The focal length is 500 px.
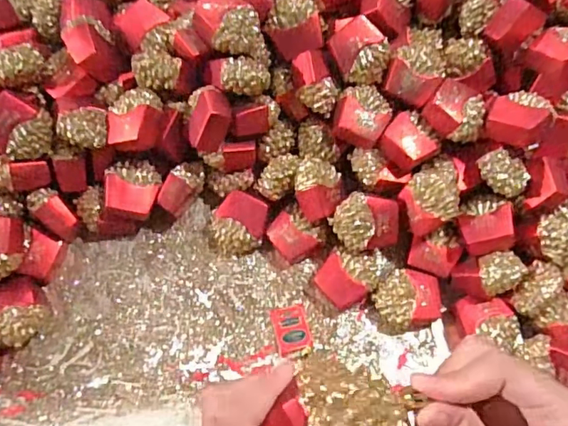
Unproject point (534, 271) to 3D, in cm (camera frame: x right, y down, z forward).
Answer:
(30.5, 7.1, 60.8)

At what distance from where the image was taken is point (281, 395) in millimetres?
246

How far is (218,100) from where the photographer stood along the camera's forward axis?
2.009 ft

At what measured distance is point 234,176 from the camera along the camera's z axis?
2.278 ft

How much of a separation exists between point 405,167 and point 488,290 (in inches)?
7.33

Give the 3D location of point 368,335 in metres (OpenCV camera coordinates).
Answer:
(0.110, 0.160, 0.650)

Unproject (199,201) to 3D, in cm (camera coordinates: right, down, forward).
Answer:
(-12.2, -1.7, 71.5)

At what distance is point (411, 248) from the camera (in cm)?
66.1

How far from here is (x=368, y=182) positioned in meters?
0.67

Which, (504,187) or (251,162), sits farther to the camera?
(251,162)

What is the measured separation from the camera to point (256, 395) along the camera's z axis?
0.24 metres

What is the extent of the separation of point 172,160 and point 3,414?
0.38m

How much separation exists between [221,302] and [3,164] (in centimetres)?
32.3

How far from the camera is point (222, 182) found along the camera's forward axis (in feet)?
2.27

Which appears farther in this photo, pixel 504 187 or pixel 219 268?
pixel 219 268

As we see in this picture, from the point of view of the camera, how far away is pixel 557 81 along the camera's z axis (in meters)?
0.63

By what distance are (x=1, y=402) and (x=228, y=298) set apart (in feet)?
0.99

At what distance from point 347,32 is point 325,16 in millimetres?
87

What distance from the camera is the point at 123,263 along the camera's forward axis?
0.69 metres

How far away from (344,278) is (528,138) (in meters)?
0.28
